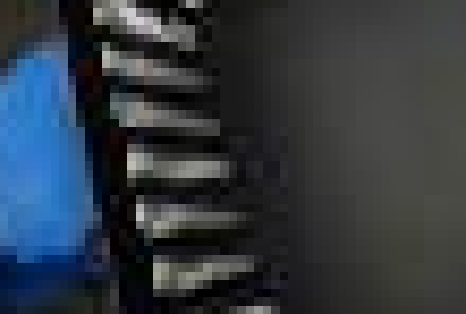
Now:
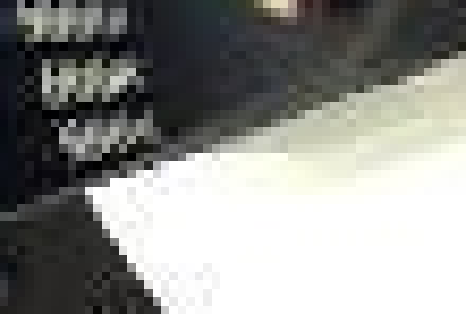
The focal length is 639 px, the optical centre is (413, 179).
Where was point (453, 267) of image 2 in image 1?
out of view
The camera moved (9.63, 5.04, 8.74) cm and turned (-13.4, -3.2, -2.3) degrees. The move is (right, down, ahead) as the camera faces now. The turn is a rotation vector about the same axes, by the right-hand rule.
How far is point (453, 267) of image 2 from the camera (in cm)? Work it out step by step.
Same point in image 1: out of view, so can't triangulate
Depth ~ 32.0 cm
